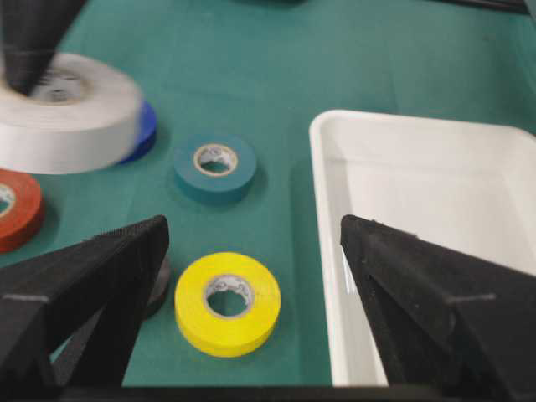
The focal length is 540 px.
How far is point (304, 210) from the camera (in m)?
0.46
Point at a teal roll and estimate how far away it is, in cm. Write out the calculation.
Position in the image: (214, 165)
Endpoints: (175, 169), (255, 169)
Size in pixels = 255 - 175 = 80 px
Actual size ≈ 6.7 cm
Depth = focal length * actual size / size in pixels = 540 * 6.7 / 80 = 45.2 cm
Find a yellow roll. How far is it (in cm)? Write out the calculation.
Position in the image: (219, 335)
Endpoints: (175, 304), (280, 304)
Size in pixels = 280 - 175 = 105 px
Actual size ≈ 7.3 cm
Depth = focal length * actual size / size in pixels = 540 * 7.3 / 105 = 37.5 cm
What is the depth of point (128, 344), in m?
0.12
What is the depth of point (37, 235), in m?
0.41
